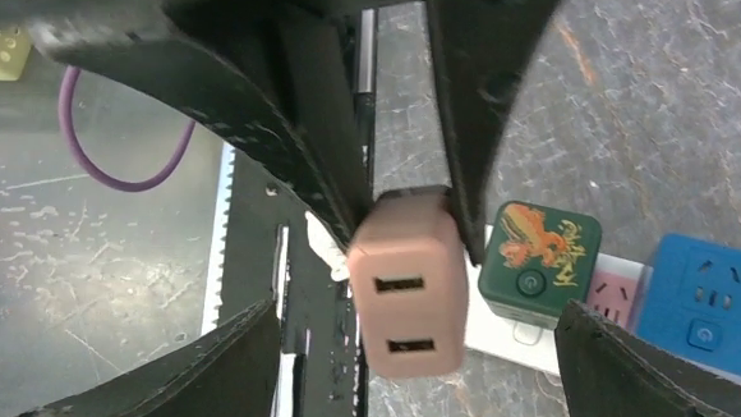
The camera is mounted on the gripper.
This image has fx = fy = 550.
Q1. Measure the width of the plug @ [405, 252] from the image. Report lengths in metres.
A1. 0.028

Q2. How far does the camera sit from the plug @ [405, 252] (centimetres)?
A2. 13.2

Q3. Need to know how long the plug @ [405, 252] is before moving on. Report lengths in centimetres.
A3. 5.1

